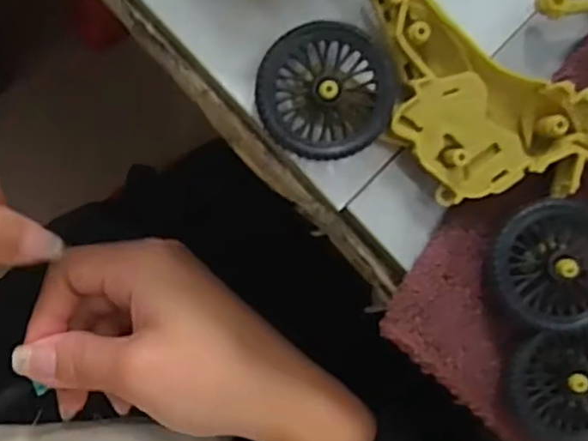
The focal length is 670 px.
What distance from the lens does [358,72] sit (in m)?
0.192

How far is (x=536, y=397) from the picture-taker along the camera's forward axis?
0.685ft

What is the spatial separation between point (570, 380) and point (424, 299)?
0.048m

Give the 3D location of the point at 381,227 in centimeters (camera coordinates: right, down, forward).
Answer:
(2.6, 0.2, 20.5)

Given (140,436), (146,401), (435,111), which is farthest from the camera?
(140,436)

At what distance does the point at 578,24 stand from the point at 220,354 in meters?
0.162

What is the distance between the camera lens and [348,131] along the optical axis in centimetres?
19.1

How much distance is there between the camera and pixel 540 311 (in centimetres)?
20.2

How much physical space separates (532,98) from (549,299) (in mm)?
58

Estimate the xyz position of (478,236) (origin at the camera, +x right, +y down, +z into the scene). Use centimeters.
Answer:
(5.4, 0.5, 20.6)

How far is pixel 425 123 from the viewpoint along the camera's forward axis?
0.646 feet

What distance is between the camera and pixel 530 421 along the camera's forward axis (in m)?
0.208

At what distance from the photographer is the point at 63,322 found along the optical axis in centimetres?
26.9

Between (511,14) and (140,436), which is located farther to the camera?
(140,436)

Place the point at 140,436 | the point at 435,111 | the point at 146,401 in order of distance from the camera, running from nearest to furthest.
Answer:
the point at 435,111
the point at 146,401
the point at 140,436

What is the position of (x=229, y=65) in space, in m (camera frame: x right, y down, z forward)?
(-0.019, -0.044, 0.190)

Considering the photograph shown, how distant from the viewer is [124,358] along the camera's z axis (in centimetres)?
24.2

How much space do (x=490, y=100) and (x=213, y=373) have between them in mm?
133

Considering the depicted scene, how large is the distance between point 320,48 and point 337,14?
0.017m

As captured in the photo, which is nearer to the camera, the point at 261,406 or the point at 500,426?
the point at 500,426

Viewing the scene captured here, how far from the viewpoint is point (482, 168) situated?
20.1 cm

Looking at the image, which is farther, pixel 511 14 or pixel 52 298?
pixel 52 298

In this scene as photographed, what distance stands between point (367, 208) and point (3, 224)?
0.401ft
